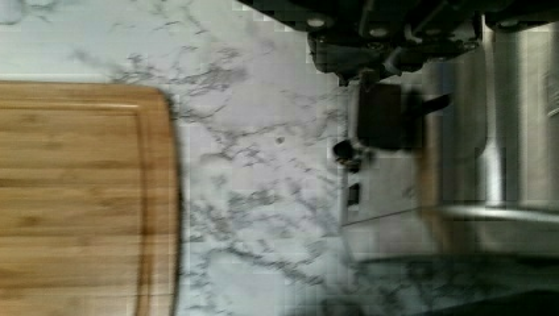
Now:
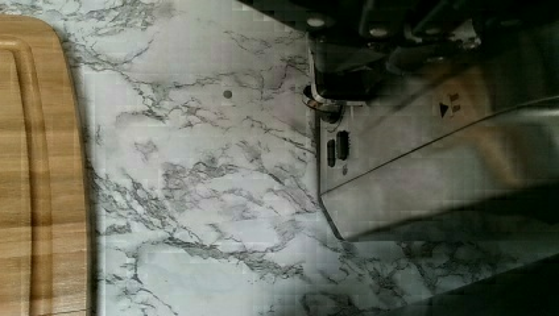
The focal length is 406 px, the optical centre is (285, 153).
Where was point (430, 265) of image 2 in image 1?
[429, 286]
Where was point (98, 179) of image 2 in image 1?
[184, 202]
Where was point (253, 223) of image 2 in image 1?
[290, 241]
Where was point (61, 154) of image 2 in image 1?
[163, 186]
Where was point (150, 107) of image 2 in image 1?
[223, 150]
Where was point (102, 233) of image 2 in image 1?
[184, 241]
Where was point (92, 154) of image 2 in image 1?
[182, 184]
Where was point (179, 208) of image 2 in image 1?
[238, 226]
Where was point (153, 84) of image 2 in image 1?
[227, 133]
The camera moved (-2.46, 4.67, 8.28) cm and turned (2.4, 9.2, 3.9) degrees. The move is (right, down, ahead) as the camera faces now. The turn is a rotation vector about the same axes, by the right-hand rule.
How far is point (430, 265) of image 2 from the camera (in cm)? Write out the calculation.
In image 1: (429, 286)
Lens distortion: small
With the camera's turn undone = (429, 286) rotated by (-2.4, -9.2, -3.9) degrees = (369, 291)
Parallax in x = 369 - 430 = -61 px
Pixels from centre = 369 - 285 = 84 px
Depth = (focal length × move right - pixels from centre × move ahead) / parallax = (406 × (-2.46) - 84 × 8.28) / (-61) = (-998.76 - 695.52) / (-61) = -1694.28 / (-61) = 27.8 cm
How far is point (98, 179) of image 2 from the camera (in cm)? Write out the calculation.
In image 1: (184, 202)
Lens distortion: small
With the camera's turn undone = (184, 202) rotated by (-2.4, -9.2, -3.9) degrees = (115, 232)
Parallax in y = 232 - 179 = 53 px
Pixels from centre = 232 - 153 = 79 px
Depth = (focal length × move down - pixels from centre × move ahead) / parallax = (406 × 4.67 - 79 × 8.28) / 53 = (1896.02 - 654.12) / 53 = 1241.9 / 53 = 23.4 cm
